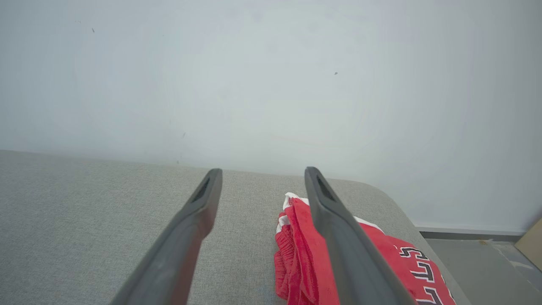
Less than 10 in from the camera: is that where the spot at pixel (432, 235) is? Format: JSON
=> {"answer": false}
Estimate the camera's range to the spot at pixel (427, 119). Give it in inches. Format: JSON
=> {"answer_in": 22.2}
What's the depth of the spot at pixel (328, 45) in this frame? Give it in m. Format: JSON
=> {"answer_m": 0.481}
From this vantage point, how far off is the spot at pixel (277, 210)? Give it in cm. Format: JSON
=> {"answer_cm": 35.4}
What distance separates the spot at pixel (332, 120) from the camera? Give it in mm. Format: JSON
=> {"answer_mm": 567}
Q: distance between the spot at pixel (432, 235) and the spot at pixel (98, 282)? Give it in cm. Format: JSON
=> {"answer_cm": 100.8}
